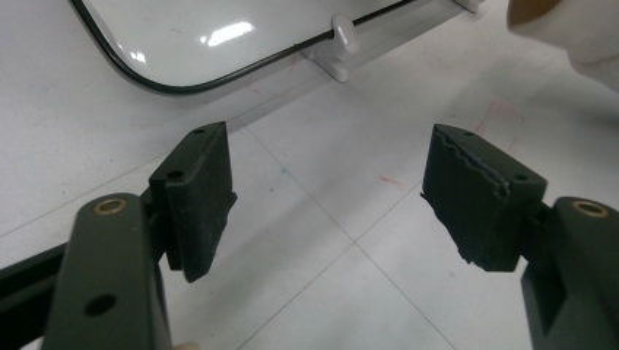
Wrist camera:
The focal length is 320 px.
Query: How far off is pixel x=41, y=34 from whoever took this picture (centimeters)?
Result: 18.4cm.
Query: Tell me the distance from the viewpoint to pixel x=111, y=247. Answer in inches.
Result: 2.4in.
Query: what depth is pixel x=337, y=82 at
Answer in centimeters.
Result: 20.4cm.
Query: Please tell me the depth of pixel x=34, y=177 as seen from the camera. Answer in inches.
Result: 5.5in.
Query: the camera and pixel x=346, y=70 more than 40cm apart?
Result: No.
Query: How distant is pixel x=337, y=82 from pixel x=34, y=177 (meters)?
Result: 0.166m.
